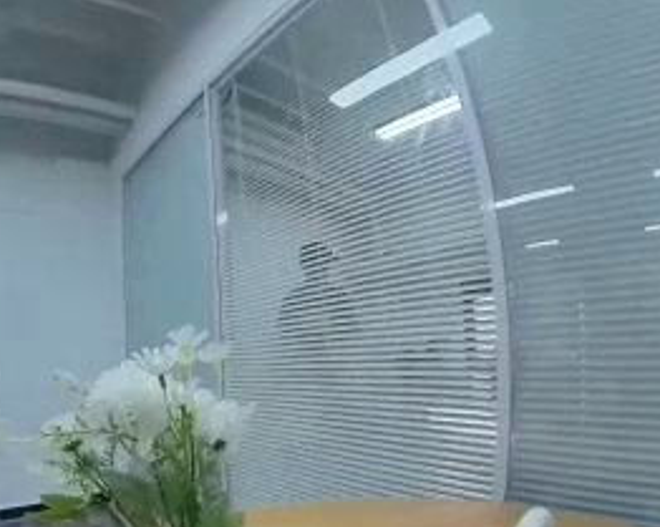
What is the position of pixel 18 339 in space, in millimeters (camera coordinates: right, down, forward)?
(-1855, 368, 1767)

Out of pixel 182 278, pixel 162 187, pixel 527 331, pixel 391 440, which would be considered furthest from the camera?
pixel 162 187

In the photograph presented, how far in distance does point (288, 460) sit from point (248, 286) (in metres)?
0.68

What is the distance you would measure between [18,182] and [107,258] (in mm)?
808

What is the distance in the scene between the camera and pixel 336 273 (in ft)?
4.00

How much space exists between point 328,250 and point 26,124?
246.9 cm

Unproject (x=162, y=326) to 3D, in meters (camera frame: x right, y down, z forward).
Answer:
(-0.881, 0.312, 1.878)

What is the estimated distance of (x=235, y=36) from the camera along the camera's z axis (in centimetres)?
170.1

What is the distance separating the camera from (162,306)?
1.90 m

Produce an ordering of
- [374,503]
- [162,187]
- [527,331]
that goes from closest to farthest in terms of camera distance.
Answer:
[374,503] → [527,331] → [162,187]

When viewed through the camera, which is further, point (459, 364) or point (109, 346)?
point (109, 346)

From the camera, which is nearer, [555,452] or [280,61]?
[555,452]

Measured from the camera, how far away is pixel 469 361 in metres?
0.92

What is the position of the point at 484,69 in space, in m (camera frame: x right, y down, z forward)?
(0.404, -0.495, 0.993)

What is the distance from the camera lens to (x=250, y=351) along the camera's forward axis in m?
1.41

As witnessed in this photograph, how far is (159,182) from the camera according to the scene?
205.1 centimetres

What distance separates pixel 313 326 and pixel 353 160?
531mm

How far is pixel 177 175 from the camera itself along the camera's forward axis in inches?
76.15

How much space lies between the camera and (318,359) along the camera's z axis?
47.62 inches

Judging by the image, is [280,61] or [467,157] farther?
[280,61]

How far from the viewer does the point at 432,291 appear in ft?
3.34

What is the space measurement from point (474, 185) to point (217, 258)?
1042 millimetres

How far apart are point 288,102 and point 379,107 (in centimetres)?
40.9
